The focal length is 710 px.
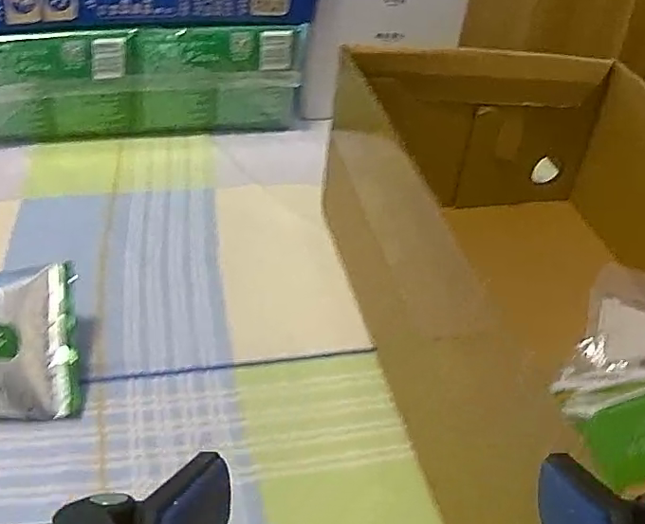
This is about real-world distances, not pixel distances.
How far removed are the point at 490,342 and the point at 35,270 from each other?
24.7 centimetres

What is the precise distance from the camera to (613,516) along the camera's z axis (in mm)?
96

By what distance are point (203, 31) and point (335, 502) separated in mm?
370

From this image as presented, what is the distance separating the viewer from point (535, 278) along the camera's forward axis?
0.48 meters

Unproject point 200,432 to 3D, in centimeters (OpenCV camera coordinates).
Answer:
(-6.4, 8.8, 35.8)

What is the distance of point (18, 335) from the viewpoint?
35.0 cm

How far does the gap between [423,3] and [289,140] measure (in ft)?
0.54

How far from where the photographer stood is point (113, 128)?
0.56 metres

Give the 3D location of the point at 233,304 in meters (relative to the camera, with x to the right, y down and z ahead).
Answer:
(-0.055, 0.026, 0.434)

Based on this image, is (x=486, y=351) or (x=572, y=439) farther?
(x=486, y=351)

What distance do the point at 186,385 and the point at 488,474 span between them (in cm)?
18.2

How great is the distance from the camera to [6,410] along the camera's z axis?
0.34 metres

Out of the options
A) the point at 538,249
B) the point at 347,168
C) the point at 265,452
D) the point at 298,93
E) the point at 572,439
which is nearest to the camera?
the point at 572,439

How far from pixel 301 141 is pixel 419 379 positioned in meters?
0.30

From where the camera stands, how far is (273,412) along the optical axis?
374 mm

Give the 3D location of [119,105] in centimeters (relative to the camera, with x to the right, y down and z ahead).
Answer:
(-16.5, -12.6, 54.6)

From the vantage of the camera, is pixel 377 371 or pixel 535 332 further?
pixel 535 332

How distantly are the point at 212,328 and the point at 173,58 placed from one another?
23.4cm

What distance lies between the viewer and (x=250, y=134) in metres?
0.59

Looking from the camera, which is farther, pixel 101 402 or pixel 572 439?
pixel 101 402

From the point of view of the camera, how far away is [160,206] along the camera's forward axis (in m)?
0.50

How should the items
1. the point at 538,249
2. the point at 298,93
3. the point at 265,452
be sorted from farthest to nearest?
the point at 298,93
the point at 538,249
the point at 265,452

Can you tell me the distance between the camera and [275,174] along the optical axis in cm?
55.1
